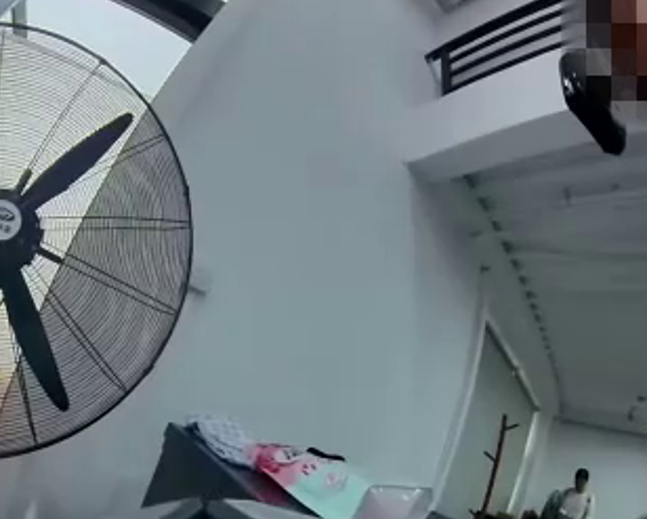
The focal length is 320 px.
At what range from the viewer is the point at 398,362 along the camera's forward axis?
5.010 feet

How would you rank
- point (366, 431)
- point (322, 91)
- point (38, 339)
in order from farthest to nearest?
1. point (322, 91)
2. point (366, 431)
3. point (38, 339)

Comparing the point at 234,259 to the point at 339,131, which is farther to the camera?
the point at 339,131

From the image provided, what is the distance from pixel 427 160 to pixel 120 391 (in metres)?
1.80

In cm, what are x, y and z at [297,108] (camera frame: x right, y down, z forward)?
(-7.9, -61.5, 132.1)

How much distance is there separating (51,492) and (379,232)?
1.59 m

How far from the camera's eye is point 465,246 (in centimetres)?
226.8

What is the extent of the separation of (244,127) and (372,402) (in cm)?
122.3

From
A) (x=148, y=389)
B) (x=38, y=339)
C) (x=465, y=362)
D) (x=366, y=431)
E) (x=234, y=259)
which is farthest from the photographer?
(x=465, y=362)

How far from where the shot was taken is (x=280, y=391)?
1017mm

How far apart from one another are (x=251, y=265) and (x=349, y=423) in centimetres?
77.8

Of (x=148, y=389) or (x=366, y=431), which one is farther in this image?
(x=366, y=431)

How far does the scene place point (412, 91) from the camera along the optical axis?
7.044ft

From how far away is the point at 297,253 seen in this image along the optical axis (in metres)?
1.17

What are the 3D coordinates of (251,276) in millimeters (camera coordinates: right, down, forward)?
(-228, 49, 1016)

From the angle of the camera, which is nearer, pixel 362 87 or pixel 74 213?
pixel 74 213

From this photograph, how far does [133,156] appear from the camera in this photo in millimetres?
566

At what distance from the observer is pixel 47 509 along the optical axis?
424 mm

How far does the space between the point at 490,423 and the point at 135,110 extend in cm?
310.5

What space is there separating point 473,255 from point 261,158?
1788mm

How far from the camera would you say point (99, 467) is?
559mm

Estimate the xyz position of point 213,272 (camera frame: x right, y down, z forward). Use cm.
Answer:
(-32.5, 2.9, 92.5)

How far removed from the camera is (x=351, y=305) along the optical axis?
1.33 m
